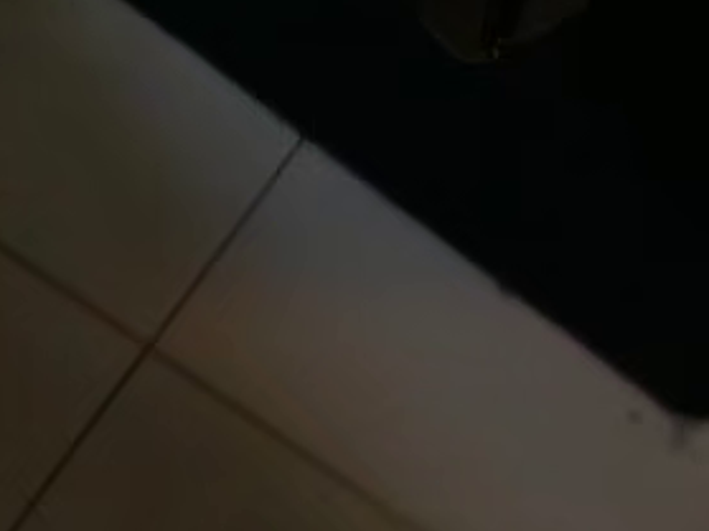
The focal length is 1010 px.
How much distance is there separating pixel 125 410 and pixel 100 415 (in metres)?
0.019

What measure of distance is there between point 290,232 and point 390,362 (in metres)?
0.114

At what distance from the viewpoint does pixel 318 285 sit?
2.288ft

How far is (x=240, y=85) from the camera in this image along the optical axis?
0.657 m

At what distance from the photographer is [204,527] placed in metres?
0.757

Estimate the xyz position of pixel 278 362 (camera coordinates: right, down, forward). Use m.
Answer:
(-0.052, 0.065, 0.716)

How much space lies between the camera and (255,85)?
65.7cm

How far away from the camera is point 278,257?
693mm

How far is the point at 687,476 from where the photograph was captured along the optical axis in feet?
2.380

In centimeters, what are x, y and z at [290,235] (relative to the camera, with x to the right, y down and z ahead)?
(-4.3, -2.2, 68.7)

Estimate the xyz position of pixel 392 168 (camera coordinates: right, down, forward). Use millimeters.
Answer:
(25, -65, 670)

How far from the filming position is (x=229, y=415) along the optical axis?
2.394 feet

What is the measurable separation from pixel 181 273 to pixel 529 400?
25.5 centimetres

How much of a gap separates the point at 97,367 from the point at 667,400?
396 millimetres

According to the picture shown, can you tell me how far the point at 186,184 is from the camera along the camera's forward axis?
2.231ft

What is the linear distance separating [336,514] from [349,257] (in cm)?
19.2

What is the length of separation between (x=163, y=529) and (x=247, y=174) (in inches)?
10.68

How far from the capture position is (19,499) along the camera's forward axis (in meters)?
0.756
